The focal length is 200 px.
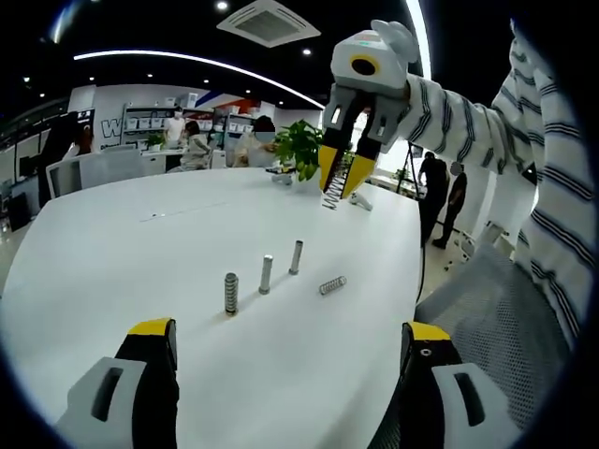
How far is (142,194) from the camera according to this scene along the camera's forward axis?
55.2cm

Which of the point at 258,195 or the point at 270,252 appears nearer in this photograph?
the point at 270,252

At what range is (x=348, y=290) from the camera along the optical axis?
305 millimetres

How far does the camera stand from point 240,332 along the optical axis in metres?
0.200

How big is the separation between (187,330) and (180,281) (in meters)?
0.093

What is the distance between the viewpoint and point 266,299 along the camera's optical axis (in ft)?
0.846

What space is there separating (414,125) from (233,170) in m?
1.162

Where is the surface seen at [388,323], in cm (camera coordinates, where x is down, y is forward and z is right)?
(13.2, 24.4, 13.8)

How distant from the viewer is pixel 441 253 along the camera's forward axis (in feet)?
8.724

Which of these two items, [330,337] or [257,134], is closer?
[330,337]

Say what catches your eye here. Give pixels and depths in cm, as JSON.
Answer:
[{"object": "loose spring", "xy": [332, 284], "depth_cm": 29.7}]

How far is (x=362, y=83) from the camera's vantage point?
6.00 inches

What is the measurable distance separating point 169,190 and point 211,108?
5685 millimetres

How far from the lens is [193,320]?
0.197 m

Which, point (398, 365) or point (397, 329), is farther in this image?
point (397, 329)

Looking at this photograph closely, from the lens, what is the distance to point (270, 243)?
1.332 feet

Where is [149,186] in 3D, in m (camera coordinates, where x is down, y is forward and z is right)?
(-0.193, 0.647, -0.606)

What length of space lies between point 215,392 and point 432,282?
2453 millimetres
